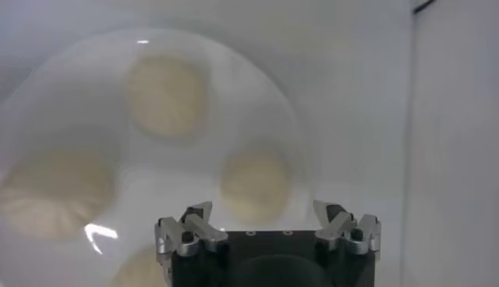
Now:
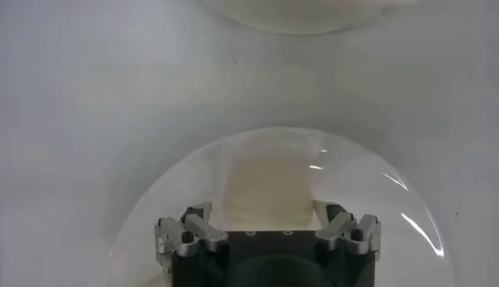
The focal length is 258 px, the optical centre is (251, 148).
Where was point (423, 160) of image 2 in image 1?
[301, 88]
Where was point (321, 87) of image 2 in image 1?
[226, 14]
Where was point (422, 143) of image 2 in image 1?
[302, 76]
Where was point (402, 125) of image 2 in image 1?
[288, 58]
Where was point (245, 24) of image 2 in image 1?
out of view
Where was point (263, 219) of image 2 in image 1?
[161, 109]
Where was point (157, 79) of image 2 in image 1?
out of view
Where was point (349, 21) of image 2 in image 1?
out of view
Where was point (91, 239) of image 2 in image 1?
out of view
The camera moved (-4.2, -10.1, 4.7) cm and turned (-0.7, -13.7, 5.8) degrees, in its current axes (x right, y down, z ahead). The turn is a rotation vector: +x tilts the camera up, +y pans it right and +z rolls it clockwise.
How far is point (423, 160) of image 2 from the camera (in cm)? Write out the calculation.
Match in image 1: (301, 88)
Lens distortion: small
With the camera's turn undone = (301, 88) rotated by (0.7, 13.7, -5.8) degrees = (362, 71)
Parallax in y = 71 - 160 = -89 px
Pixels from centre = 71 - 148 = -77 px
Depth = (focal length * move down - pixels from centre * move ahead) / parallax = (258 * (-10.1) - (-77) * 4.7) / (-89) = (-2605.8 - (-361.9)) / (-89) = -2243.9 / (-89) = 25.2 cm
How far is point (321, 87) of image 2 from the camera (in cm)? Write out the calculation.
Match in image 1: (226, 14)
Lens distortion: small
With the camera's turn undone = (226, 14) rotated by (0.7, 13.7, -5.8) degrees = (274, 10)
Parallax in y = 10 - 87 = -77 px
Pixels from centre = 10 - 148 = -138 px
Depth = (focal length * move down - pixels from centre * move ahead) / parallax = (258 * (-10.1) - (-138) * 4.7) / (-77) = (-2605.8 - (-648.6)) / (-77) = -1957.2 / (-77) = 25.4 cm
